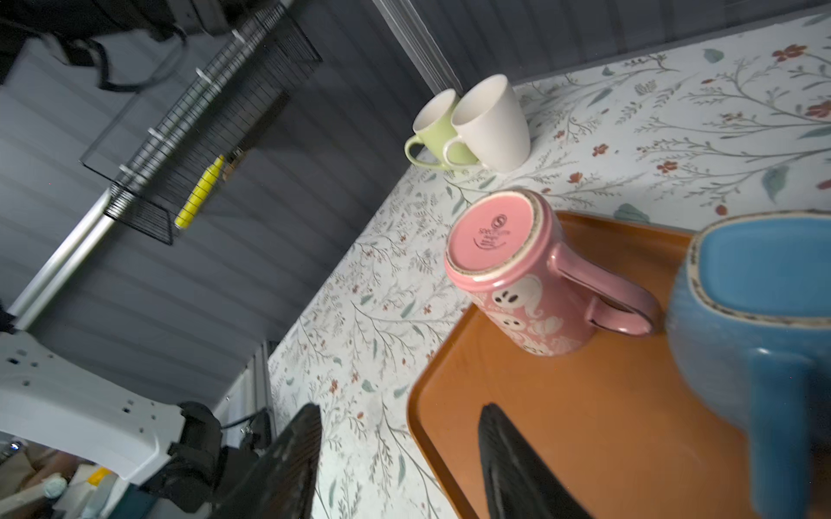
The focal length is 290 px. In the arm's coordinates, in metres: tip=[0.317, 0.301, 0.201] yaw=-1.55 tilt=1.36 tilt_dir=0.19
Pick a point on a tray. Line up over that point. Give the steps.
Tray: at (645, 456)
Where the gripper would land: (572, 508)
Gap right in the image ≈ 0.053 m
Gap up in the image ≈ 0.018 m
Image right, in the arm's axes = (cos(yaw), sin(yaw)) = (cos(-1.55), sin(-1.55)) = (0.021, -1.000)
Image up, in the arm's axes = (-sin(yaw), cos(yaw)) = (1.000, 0.021)
Move = gap right × image right + gap up × image up = 0.053 × (0.021, -1.000) + 0.018 × (1.000, 0.021) = (0.019, -0.053) m
Target = tip + move = (0.317, 0.301) + (0.019, -0.053) = (0.336, 0.248) m
Length of the move = √(0.019² + (-0.053)²) = 0.056 m
Already lined up (within 0.02 m)? 0.056 ≥ 0.02, so no
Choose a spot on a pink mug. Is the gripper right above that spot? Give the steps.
Pink mug: at (532, 283)
Where the gripper would land: (572, 508)
Gap right in the image ≈ 0.044 m (as if seen from straight overhead; perspective puts the point's pixel left of the landing spot)
Gap up in the image ≈ 0.090 m
Image right, in the arm's axes = (cos(yaw), sin(yaw)) = (cos(-1.55), sin(-1.55)) = (0.021, -1.000)
Image up, in the arm's axes = (-sin(yaw), cos(yaw)) = (1.000, 0.021)
Move = gap right × image right + gap up × image up = 0.044 × (0.021, -1.000) + 0.090 × (1.000, 0.021) = (0.091, -0.042) m
Target = tip + move = (0.317, 0.301) + (0.091, -0.042) = (0.408, 0.259) m
Length of the move = √(0.091² + (-0.042)²) = 0.100 m
Lined up (within 0.02 m)? 0.100 ≥ 0.02, so no
